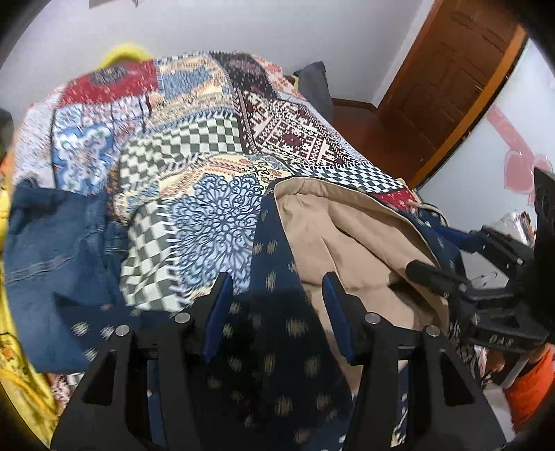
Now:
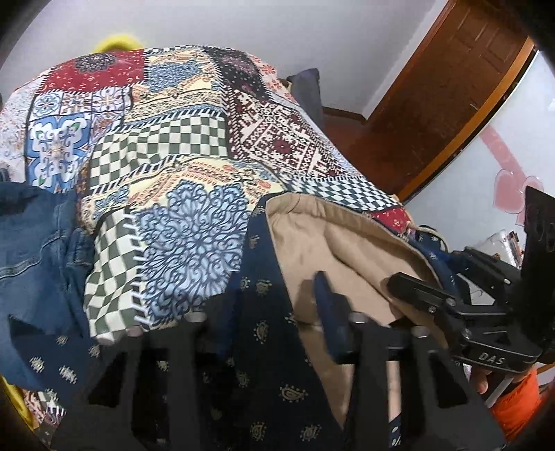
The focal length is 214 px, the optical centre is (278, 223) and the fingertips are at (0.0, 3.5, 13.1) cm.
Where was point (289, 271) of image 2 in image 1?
[297, 239]
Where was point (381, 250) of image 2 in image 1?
[377, 221]
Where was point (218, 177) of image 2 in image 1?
[236, 169]
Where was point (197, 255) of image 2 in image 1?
[222, 232]
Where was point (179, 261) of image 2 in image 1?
[207, 238]
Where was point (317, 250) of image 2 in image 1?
[322, 223]
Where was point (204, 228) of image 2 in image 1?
[227, 210]
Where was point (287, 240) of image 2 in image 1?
[295, 215]
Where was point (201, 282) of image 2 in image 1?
[226, 253]
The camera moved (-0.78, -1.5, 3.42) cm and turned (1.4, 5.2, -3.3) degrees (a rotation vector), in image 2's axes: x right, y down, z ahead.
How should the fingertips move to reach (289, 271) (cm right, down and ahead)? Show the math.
Match in image 1: (297, 239)
Lens distortion: small
Corrected for the turn = (297, 239) rotated by (-1.4, -5.2, 3.3) degrees = (276, 245)
Disparity in y = 245 - 271 = -26 px
Pixels from centre = 245 - 223 = 22 px
Depth = (focal length * move down - pixels from centre * move ahead) / disparity = (214 * (-1.5) - 22 * 3.42) / (-26) = (-321 - 75.24) / (-26) = -396.24 / (-26) = 15.2 cm
Right of the camera = (x - centre x) * depth / focal length = (289 - 278) * 15.2 / 214 = 0.8 cm
Down from the camera = (y - centre y) * depth / focal length = (271 - 223) * 15.2 / 214 = 3.4 cm
From the fingertips = (right, down, depth) - fingertips = (0.8, 3.4, 15.2) - (0.0, 3.5, 13.1) = (0.8, -0.1, 2.1) cm
Between the fingers? no
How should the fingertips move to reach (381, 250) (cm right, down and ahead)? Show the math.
Match in image 1: (377, 221)
Lens distortion: small
Corrected for the turn = (377, 221) rotated by (-1.4, -5.2, 3.3) degrees = (354, 231)
Disparity in x = 354 - 381 = -27 px
Pixels from centre = 354 - 278 = 76 px
Depth = (focal length * move right - pixels from centre * move ahead) / disparity = (214 * (-0.78) - 76 * 3.42) / (-27) = (-166.92 - 259.92) / (-27) = -426.84 / (-27) = 15.8 cm
Right of the camera: about 8.4 cm
Down from the camera: about 2.2 cm
From the fingertips = (right, down, depth) - fingertips = (8.4, 2.2, 15.8) - (0.0, 3.5, 13.1) = (8.4, -1.3, 2.7) cm
Between the fingers? no
